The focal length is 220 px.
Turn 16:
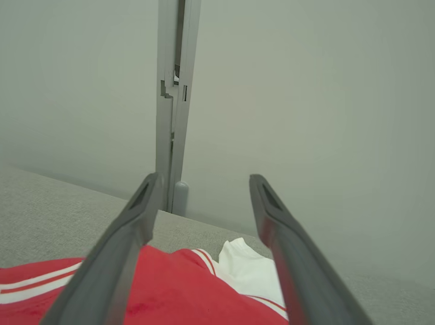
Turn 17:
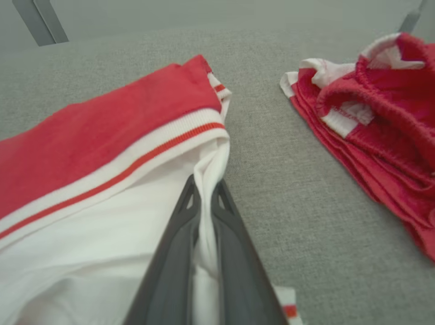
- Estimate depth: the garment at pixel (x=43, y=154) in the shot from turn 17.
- 13 cm
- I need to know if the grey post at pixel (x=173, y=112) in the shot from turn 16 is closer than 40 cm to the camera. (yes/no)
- no
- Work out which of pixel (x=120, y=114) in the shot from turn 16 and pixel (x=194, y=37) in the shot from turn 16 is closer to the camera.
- pixel (x=194, y=37) in the shot from turn 16
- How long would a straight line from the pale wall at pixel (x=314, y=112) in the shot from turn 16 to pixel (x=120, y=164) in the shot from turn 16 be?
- 52 cm
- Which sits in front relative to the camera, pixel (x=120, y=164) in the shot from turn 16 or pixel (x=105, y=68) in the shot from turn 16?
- pixel (x=105, y=68) in the shot from turn 16
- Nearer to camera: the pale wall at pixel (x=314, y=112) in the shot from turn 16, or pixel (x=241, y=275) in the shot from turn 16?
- pixel (x=241, y=275) in the shot from turn 16
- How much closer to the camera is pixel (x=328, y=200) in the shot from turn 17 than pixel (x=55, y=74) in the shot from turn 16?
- 40 cm
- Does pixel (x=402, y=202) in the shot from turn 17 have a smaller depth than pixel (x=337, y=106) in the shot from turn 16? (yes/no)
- yes
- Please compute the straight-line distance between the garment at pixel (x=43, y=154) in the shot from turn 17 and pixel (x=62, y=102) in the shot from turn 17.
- 7 cm
